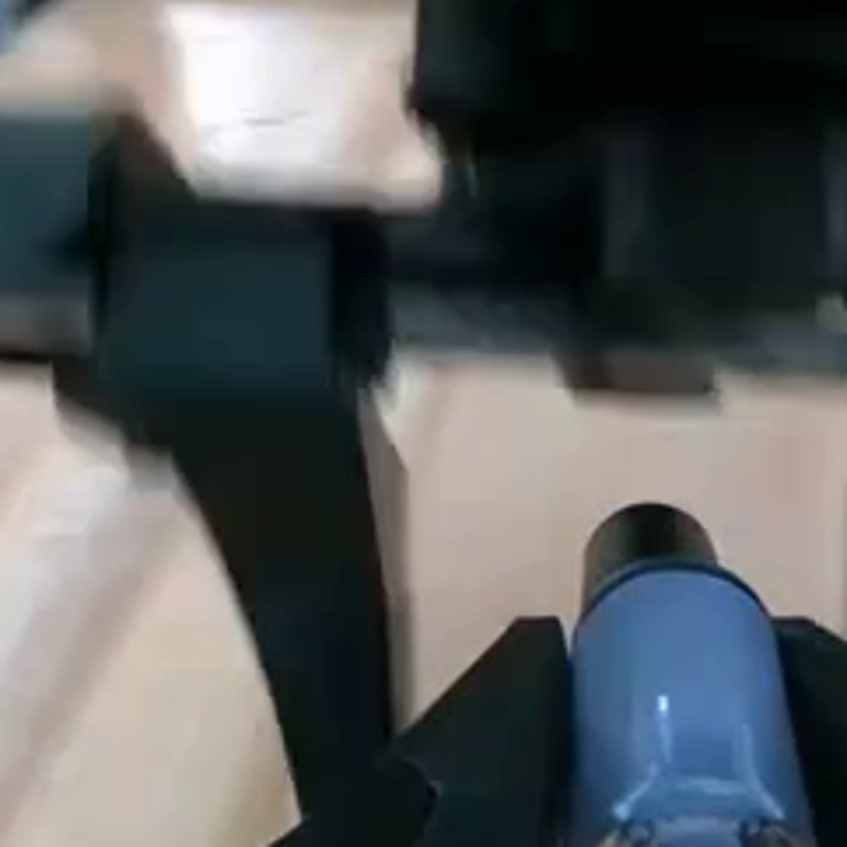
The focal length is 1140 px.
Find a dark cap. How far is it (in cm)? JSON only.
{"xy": [645, 544], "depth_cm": 10.4}
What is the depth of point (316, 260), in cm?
10.8
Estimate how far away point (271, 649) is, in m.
0.112
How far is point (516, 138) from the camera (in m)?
0.109
